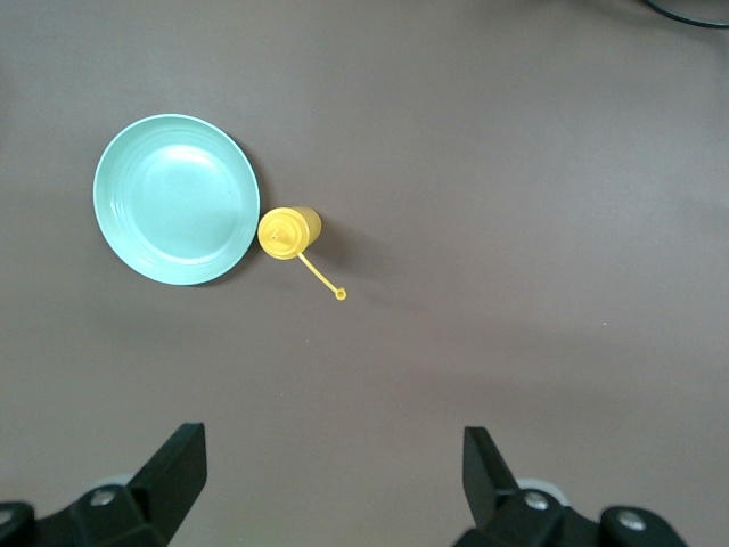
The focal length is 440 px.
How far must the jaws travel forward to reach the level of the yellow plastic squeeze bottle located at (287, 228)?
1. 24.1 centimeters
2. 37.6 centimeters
1

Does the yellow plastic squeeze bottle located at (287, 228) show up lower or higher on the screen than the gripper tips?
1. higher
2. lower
1

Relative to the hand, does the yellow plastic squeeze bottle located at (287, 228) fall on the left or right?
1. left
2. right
1

